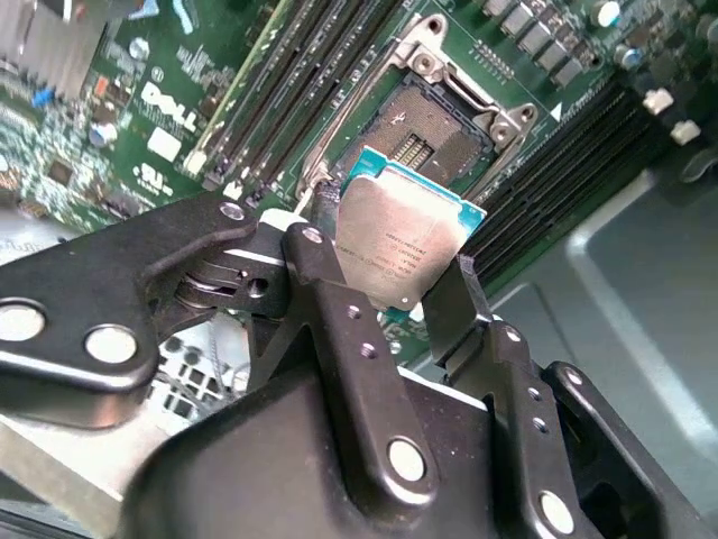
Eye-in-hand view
Prompt: the cpu near column 398, row 243 or the surface at column 450, row 480 nearer to camera
Response: the surface at column 450, row 480

Prompt: the surface at column 512, row 409 or the surface at column 640, row 413 nearer to camera
Response: the surface at column 512, row 409

Prompt: the surface at column 469, row 476 or the surface at column 149, row 107 nearer to camera
Response: the surface at column 469, row 476

Prompt: the surface at column 489, row 120 or the surface at column 232, row 203 nearer to camera
Response: the surface at column 232, row 203

Prompt: Measure the surface at column 640, row 413 to the cpu near column 398, row 243, straight line. Give it in cm. No need to be exact.
Response: about 10 cm

Prompt: how far apart the surface at column 469, row 476 and the surface at column 149, row 107
Give it in cm. No need to be exact.
Response: about 20 cm

